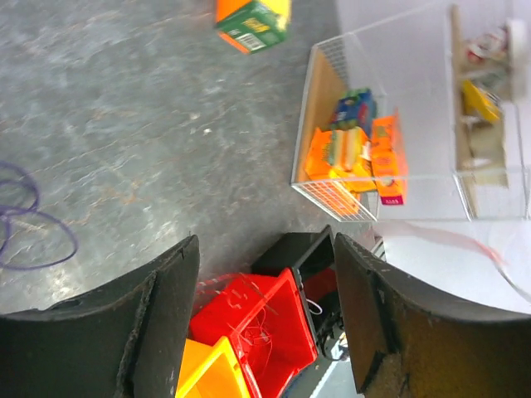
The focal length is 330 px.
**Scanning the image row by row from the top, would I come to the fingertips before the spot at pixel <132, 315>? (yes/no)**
Yes

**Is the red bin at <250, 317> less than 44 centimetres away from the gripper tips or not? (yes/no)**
Yes

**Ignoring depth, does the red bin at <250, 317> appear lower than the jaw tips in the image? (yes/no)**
Yes

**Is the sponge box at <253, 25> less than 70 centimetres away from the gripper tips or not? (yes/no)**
Yes

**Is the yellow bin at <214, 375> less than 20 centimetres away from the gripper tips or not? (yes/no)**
No

